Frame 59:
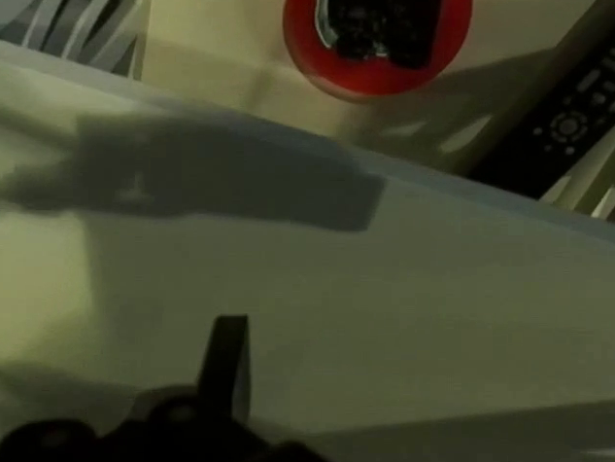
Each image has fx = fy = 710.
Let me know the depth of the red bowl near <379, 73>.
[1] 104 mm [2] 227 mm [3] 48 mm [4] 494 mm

[4]

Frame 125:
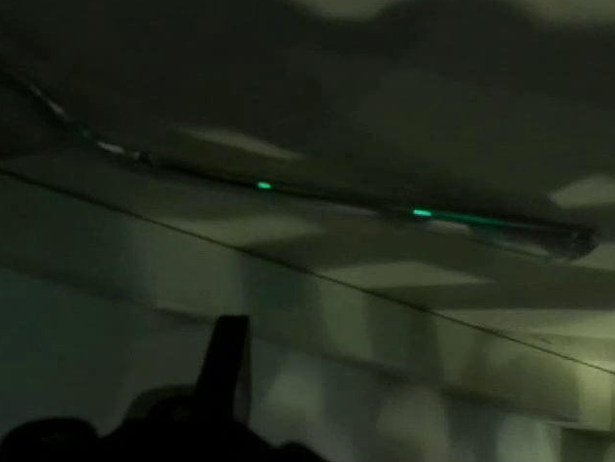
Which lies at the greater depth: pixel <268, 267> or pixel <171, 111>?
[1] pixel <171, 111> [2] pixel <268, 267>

[2]

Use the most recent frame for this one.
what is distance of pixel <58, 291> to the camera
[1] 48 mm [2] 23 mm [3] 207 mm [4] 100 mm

[3]

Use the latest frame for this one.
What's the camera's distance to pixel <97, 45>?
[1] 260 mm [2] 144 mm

[2]

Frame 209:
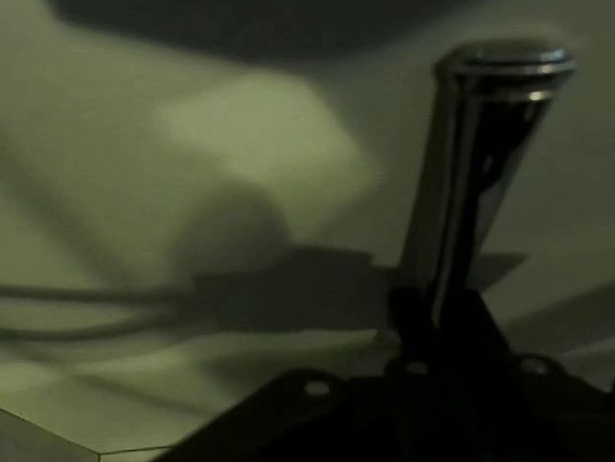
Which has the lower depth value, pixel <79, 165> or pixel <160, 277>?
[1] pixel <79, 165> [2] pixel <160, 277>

[1]

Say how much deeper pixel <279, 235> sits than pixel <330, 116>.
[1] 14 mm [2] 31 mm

[2]

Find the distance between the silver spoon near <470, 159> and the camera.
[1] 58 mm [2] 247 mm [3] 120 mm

[3]

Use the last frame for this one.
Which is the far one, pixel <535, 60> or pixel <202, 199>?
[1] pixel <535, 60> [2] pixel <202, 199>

[2]

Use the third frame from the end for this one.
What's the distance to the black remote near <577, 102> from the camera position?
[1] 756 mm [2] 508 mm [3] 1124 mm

[2]

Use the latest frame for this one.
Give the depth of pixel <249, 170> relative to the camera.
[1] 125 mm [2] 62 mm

[1]

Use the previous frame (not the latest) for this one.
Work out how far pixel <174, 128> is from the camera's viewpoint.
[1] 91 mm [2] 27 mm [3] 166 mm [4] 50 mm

[3]

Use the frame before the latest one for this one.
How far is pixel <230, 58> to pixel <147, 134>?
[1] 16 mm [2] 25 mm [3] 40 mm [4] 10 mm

[3]

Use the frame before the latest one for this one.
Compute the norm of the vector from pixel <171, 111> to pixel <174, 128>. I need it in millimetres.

6 mm.

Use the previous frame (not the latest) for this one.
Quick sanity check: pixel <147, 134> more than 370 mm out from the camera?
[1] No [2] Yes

[1]

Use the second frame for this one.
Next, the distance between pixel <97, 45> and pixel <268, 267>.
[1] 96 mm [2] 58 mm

[1]

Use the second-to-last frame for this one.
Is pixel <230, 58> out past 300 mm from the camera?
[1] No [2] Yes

[1]

